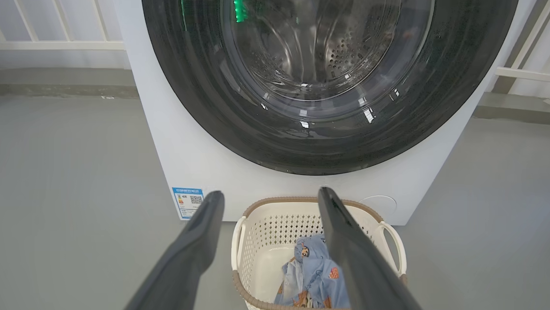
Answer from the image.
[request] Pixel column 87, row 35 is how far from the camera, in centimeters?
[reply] Estimated at 111.0cm.
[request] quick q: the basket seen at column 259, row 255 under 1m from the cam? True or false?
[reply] true
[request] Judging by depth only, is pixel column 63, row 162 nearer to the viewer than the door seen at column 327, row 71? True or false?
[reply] false
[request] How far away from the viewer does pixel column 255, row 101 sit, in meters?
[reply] Around 0.391m.
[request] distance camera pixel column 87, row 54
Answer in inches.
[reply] About 49.4in from the camera.
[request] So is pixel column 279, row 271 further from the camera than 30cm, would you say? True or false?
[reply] true
